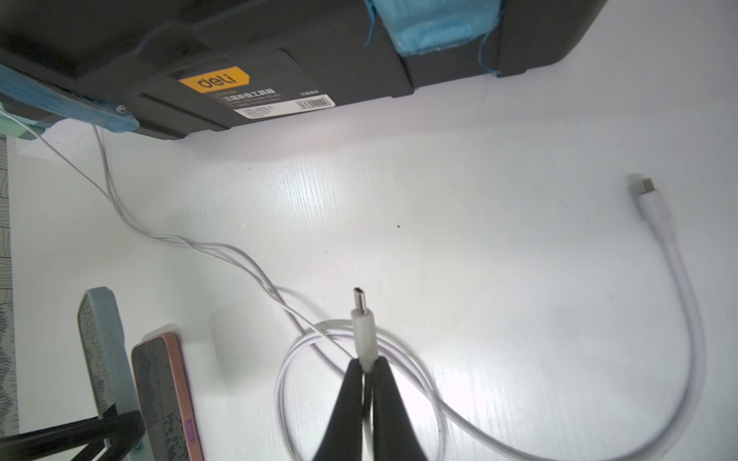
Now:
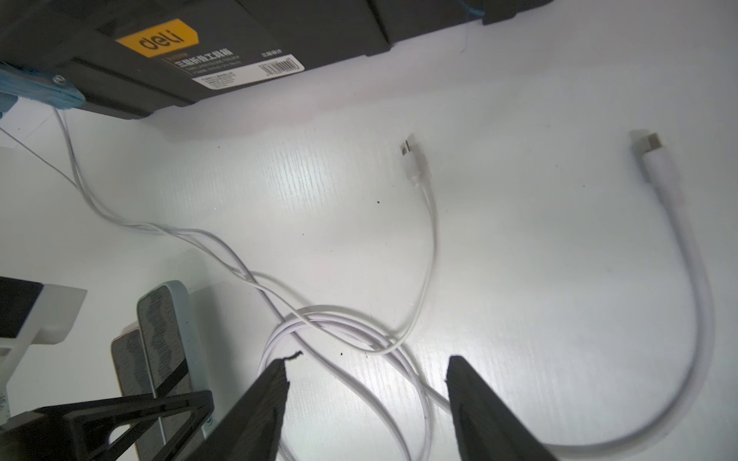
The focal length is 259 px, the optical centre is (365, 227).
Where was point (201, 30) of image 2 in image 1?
[253, 74]
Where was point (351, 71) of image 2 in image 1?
[377, 108]
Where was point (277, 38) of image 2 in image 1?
[316, 82]
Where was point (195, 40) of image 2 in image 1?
[246, 82]
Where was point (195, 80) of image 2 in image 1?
[236, 111]
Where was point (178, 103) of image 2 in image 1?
[214, 128]
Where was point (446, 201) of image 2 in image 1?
[461, 228]
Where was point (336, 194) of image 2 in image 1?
[358, 217]
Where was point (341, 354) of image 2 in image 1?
hidden
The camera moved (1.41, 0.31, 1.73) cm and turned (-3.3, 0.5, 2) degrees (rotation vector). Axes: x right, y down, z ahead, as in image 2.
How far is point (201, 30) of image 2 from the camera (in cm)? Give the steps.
Same point in image 1: (253, 74)
Lens distortion: small, but non-square pixels can throw off triangulation
Depth by eye ~ 14.0 cm
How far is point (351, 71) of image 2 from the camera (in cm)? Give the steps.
Same point in image 1: (377, 108)
Lens distortion: small, but non-square pixels can throw off triangulation
Depth by eye ~ 18.4 cm
